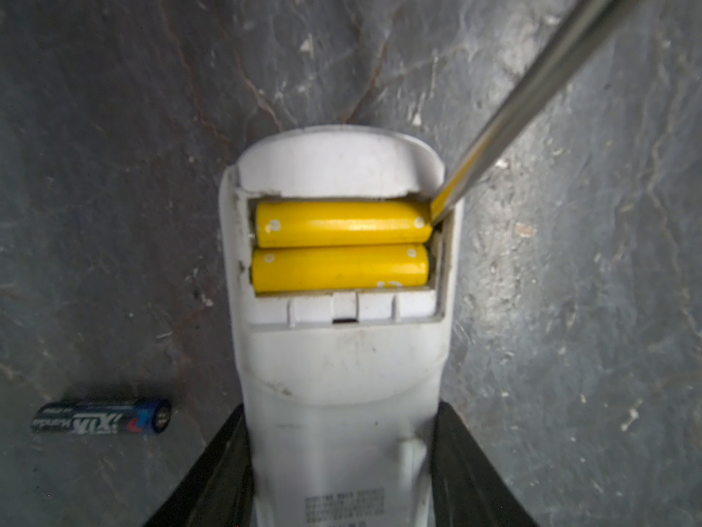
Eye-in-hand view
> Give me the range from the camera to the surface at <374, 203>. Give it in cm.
7.1
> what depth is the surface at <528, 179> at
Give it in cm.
8.2
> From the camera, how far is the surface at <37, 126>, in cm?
7.8
